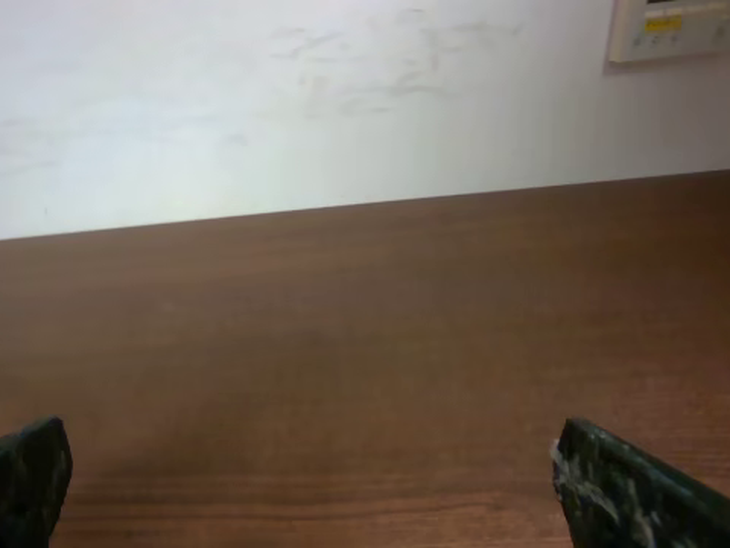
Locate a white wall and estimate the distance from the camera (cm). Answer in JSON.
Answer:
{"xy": [285, 105], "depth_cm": 55.6}

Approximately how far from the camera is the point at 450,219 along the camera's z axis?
1.882 ft

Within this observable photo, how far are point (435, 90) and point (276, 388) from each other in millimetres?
388

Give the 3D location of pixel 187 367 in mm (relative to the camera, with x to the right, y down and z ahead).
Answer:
(-138, 73, 372)

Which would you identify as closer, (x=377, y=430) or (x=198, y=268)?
(x=377, y=430)

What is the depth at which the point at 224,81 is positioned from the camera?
0.536 metres

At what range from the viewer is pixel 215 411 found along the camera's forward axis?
332mm

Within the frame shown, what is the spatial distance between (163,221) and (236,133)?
0.151 metres

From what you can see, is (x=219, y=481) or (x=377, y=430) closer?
(x=219, y=481)

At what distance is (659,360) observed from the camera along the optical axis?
0.362 metres

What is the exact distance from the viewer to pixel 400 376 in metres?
0.356

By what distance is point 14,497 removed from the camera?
0.073 meters

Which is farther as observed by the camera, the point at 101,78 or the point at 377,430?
the point at 101,78

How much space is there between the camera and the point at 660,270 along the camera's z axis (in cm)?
46.1

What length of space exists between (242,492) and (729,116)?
2.195ft

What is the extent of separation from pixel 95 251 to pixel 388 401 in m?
0.418

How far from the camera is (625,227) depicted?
536 millimetres

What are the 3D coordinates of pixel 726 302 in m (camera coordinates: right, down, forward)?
(0.281, 0.022, 0.417)
